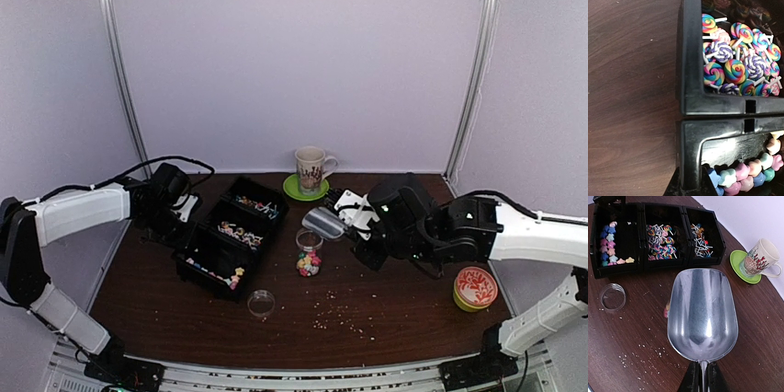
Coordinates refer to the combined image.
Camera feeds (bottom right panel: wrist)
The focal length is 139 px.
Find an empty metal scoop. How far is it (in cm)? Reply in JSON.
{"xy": [703, 310], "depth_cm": 13.2}
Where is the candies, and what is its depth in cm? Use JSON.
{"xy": [660, 236], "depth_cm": 36.5}
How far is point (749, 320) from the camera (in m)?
0.420
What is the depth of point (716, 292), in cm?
14.0
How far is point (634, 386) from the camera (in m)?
0.227
